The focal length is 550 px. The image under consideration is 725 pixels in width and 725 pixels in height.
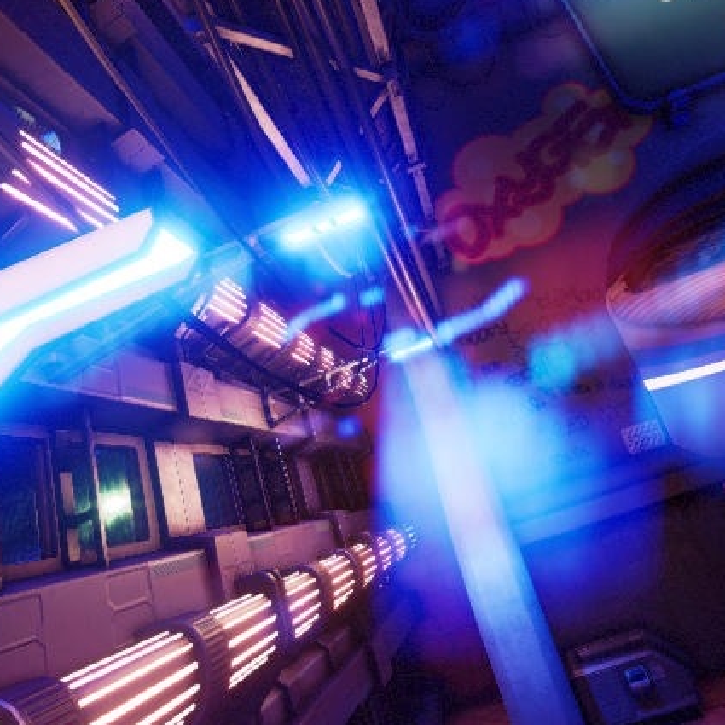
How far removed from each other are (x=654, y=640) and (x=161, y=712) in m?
10.3

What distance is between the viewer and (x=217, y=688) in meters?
5.08

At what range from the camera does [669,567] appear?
40.6 ft

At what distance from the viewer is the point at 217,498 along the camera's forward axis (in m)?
8.85

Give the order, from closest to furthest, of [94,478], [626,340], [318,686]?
[94,478] < [318,686] < [626,340]

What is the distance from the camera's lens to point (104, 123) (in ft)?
26.7

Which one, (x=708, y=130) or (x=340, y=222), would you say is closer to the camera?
(x=340, y=222)

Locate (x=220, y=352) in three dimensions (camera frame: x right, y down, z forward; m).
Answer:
(-2.42, -0.23, 9.53)

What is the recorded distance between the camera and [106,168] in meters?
8.32

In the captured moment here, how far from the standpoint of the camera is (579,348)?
46.4 ft

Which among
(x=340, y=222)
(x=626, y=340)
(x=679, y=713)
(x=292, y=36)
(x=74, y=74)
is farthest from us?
(x=626, y=340)

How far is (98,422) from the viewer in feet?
20.5

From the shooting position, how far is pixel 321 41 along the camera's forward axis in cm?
571

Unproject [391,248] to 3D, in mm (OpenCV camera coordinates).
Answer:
(436, -1688, 7786)

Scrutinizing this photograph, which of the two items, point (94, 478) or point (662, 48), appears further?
point (662, 48)

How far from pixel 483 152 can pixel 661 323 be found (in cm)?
2800

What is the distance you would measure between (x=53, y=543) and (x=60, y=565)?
217 millimetres

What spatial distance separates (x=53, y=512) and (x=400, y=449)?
1215 centimetres

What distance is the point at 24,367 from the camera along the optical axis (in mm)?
2096

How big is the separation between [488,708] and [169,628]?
39.9 feet

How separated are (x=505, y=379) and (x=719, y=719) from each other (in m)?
7.79

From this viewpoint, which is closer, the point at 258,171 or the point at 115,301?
the point at 115,301

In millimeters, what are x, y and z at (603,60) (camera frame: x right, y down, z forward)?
(6927, -8704, 14689)
